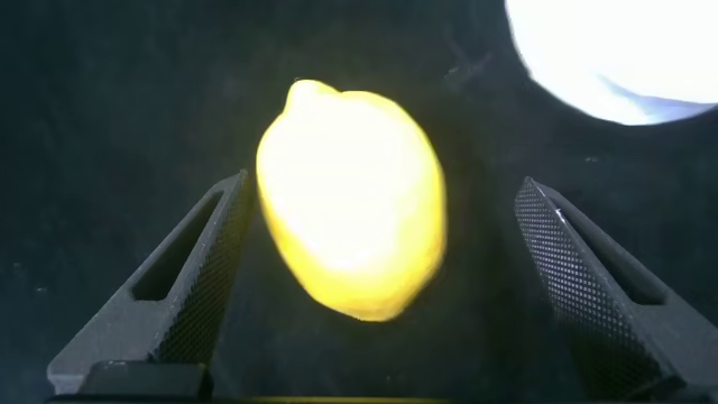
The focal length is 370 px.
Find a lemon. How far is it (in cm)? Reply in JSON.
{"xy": [353, 202], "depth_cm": 10.4}
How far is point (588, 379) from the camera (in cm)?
8.4
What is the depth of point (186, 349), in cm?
7.8
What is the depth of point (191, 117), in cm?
17.1
